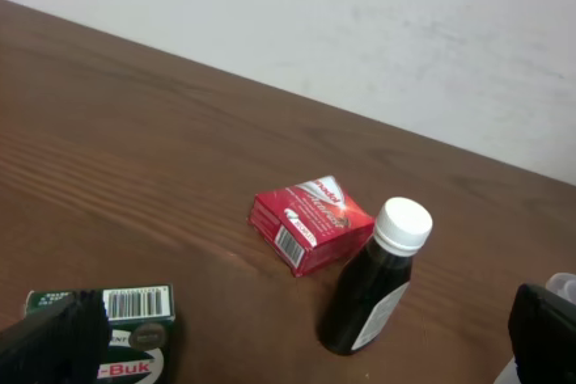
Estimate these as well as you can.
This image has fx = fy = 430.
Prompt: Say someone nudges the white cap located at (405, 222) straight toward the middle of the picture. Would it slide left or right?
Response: left

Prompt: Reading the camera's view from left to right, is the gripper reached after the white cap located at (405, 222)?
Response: no

